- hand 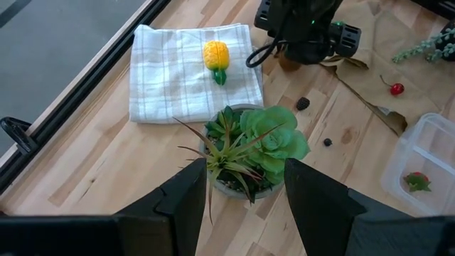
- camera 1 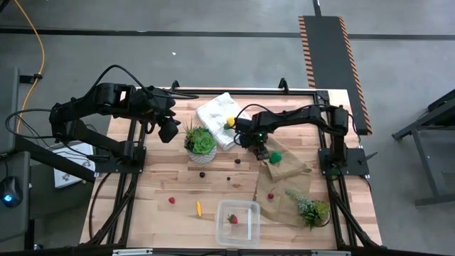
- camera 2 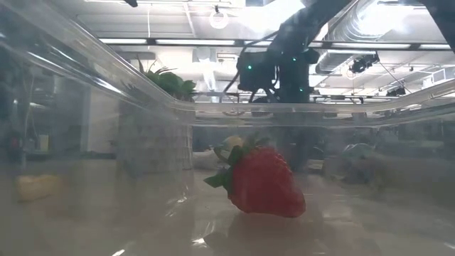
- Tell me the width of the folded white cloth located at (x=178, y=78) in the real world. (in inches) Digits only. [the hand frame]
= 10.0
